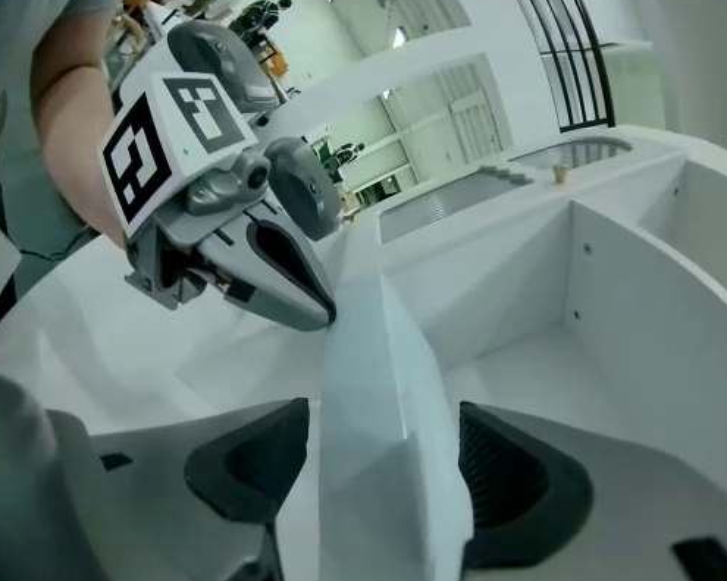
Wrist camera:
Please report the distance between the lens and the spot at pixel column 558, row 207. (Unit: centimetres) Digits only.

20.1

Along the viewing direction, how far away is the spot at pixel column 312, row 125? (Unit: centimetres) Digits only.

128.2

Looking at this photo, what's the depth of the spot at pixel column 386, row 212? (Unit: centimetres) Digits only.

43.6

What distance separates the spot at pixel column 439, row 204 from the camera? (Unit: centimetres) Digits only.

34.3

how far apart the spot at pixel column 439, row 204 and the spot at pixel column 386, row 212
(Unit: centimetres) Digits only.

12.3

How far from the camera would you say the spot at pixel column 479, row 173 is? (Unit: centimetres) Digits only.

37.7

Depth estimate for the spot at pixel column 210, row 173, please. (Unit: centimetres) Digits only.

11.0

